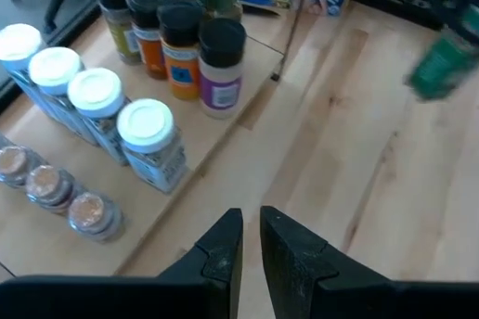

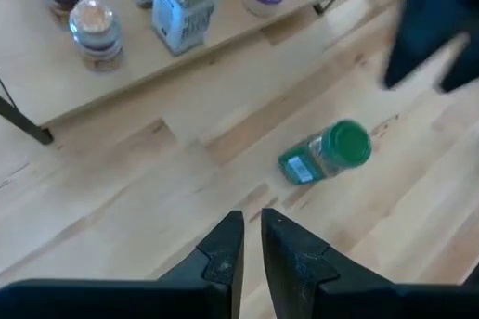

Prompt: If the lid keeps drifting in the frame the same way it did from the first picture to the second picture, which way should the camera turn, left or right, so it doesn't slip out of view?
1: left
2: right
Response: 2

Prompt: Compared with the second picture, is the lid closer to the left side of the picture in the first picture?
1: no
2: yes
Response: 2

